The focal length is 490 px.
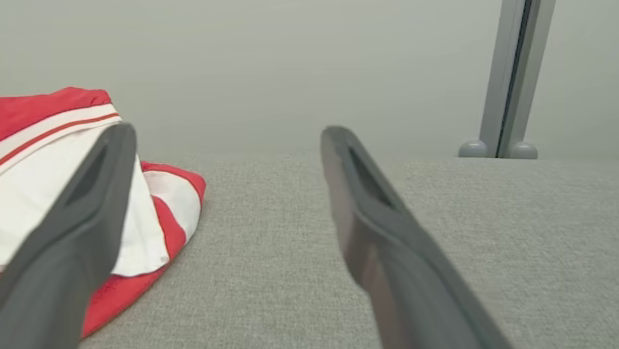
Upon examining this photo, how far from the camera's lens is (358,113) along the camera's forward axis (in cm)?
76.8

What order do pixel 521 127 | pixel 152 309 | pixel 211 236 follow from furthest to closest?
pixel 521 127, pixel 211 236, pixel 152 309

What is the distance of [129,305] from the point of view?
0.957ft

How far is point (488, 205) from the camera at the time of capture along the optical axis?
1.314 feet

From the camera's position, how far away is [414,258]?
77 millimetres

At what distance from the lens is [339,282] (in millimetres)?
317

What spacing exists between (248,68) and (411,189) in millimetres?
395

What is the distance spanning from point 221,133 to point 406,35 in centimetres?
32.3

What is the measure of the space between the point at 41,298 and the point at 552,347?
277 mm

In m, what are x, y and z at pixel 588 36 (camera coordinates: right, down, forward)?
(0.383, -0.191, 0.703)

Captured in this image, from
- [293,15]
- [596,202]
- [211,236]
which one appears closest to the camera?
[211,236]

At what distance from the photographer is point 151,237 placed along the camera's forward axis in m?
0.316

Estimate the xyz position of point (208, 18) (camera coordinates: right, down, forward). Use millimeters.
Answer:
(-147, -229, 695)

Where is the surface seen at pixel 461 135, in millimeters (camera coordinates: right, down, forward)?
(232, -61, 785)

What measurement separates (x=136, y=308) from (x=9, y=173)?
0.116 meters

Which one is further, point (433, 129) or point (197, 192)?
point (433, 129)

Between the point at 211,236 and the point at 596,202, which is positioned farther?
the point at 596,202

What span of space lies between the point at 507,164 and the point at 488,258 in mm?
172

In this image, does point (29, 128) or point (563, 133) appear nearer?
point (29, 128)

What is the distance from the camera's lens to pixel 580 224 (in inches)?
14.88

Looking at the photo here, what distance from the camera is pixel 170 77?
0.743 meters

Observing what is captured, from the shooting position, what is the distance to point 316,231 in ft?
1.193

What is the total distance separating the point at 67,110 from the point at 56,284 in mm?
307
